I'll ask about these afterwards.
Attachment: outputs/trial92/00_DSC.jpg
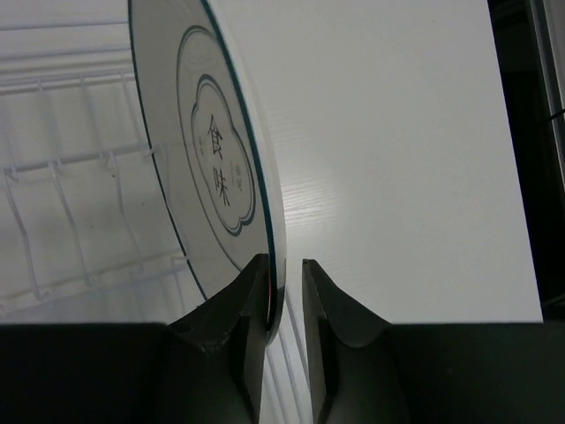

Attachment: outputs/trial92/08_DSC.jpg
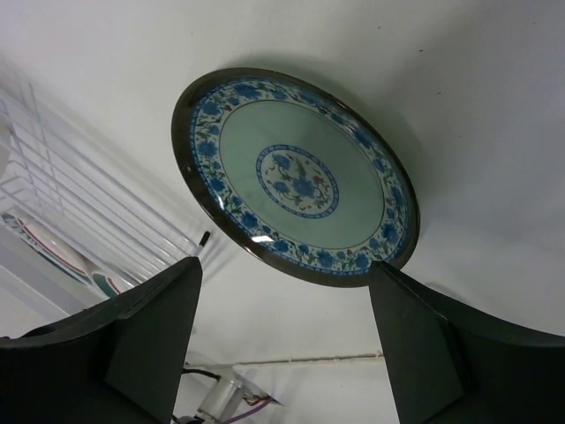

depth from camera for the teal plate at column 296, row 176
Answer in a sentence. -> The camera is 19.8 centimetres from the teal plate at column 296, row 176.
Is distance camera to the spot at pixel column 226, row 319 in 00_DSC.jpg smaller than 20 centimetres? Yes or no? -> yes
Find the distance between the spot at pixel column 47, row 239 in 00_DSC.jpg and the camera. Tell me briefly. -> Roughly 28.2 centimetres from the viewpoint.
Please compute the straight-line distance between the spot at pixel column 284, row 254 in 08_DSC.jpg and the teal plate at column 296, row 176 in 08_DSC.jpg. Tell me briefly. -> Around 7.1 centimetres.
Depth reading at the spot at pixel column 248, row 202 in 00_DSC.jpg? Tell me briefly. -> About 14.6 centimetres from the camera.
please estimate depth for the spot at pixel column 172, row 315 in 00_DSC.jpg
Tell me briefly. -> Somewhere near 31.1 centimetres.
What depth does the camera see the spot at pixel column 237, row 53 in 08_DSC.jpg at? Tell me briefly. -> Depth: 16.2 centimetres.
